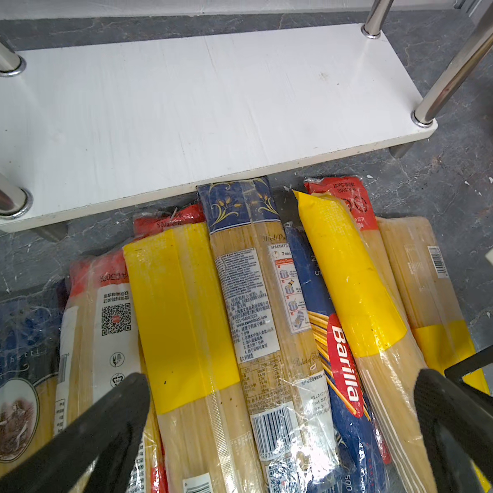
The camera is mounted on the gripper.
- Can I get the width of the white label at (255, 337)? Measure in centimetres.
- I'd say 3.7cm.
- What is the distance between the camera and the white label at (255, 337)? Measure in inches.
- I'd say 9.1in.
